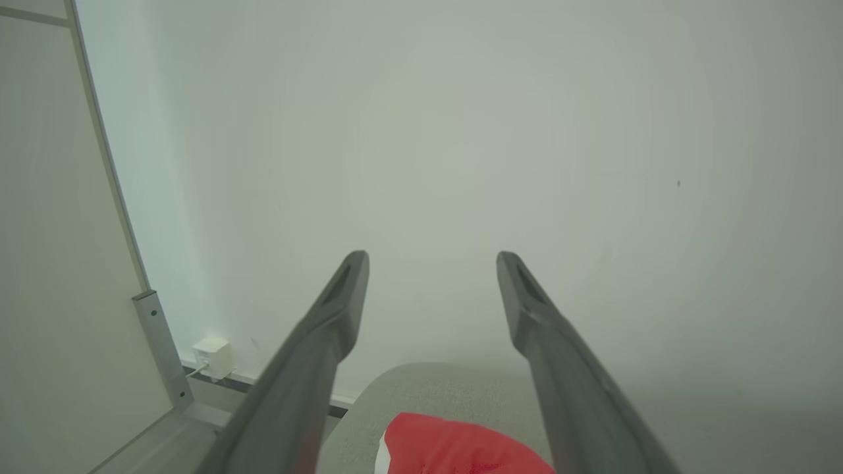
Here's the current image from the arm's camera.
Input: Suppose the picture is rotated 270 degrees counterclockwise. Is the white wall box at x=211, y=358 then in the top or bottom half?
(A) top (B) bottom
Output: A
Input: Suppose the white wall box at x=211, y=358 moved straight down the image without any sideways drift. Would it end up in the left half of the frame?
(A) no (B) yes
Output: B
